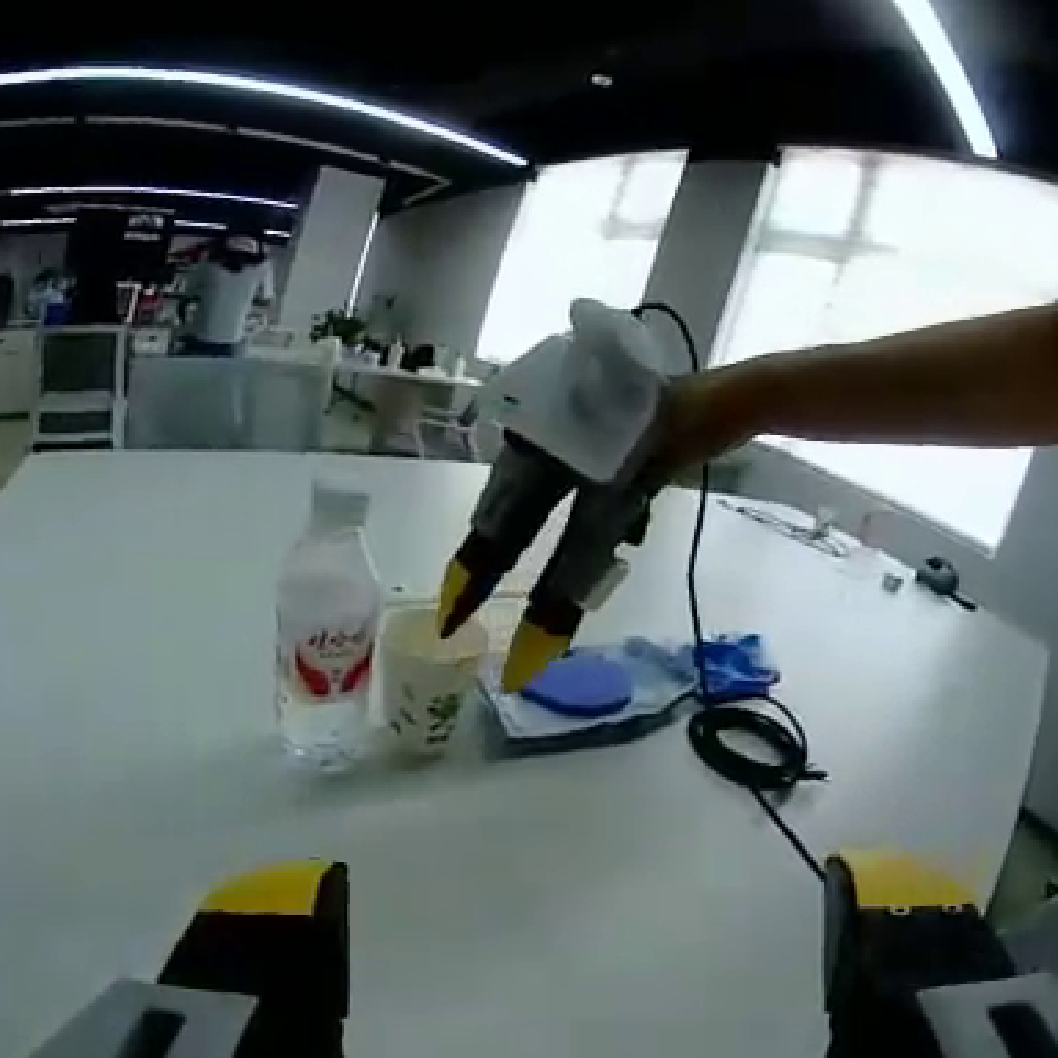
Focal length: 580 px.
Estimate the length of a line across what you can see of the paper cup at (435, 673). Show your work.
Actual span ≈ 9.5 cm
Endpoints: (435, 610), (435, 753)
Span in the image = 753 − 610 = 143 px
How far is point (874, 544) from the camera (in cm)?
186.7
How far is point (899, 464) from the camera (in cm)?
227.3
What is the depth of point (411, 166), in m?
4.175
